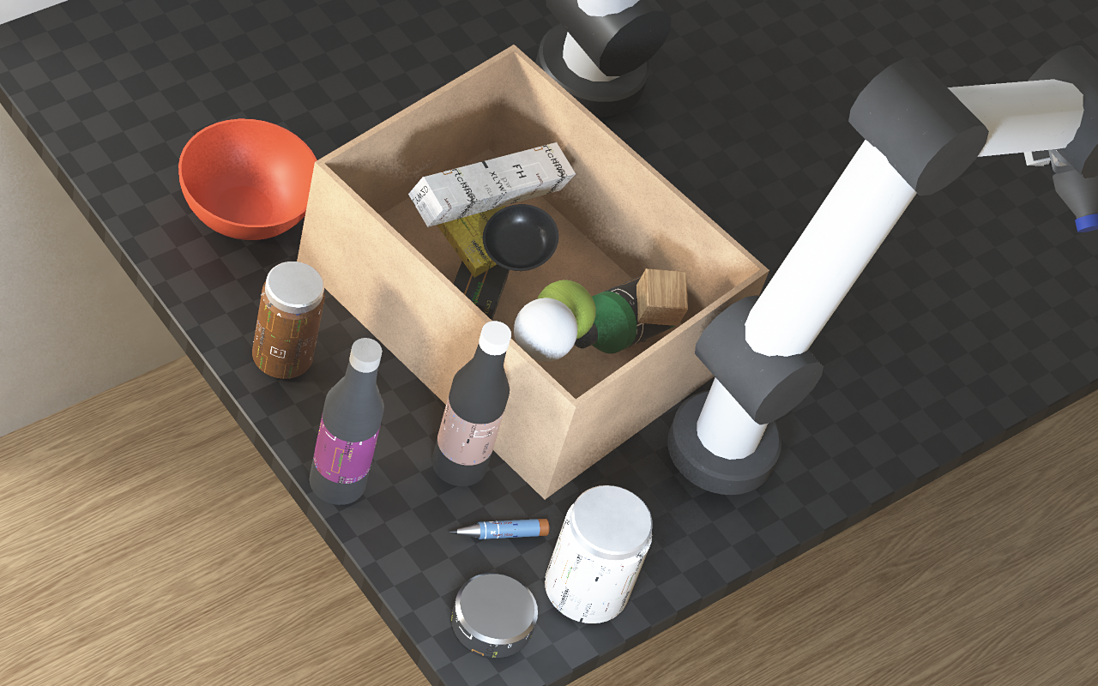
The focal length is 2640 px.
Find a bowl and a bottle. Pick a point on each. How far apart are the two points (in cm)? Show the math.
Bowl: pixel (247, 177), depth: about 298.6 cm
Bottle: pixel (349, 429), depth: about 264.3 cm
Difference in the image plane: about 30.8 cm
Depth difference = 298.6 - 264.3 = 34.3 cm
Straight-line distance = sqrt(difference in the image plane^2 + depth difference^2) = sqrt(30.8^2 + 34.3^2) = 46.1 cm
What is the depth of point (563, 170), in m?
2.941
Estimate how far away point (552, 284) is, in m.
2.807
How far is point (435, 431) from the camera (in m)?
2.830
